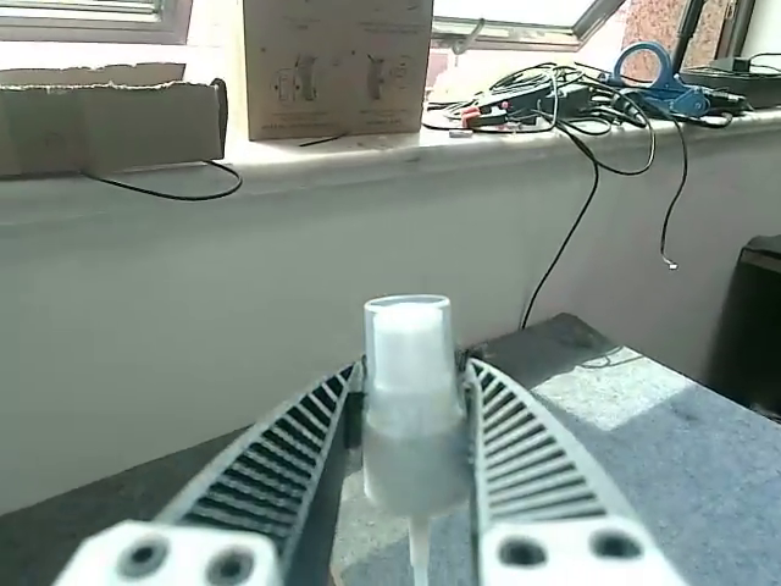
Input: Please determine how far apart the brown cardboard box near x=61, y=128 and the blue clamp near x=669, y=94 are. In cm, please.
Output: 76.6 cm
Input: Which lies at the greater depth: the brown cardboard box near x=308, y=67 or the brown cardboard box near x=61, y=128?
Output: the brown cardboard box near x=308, y=67
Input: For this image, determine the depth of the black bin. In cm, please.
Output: 118.2 cm
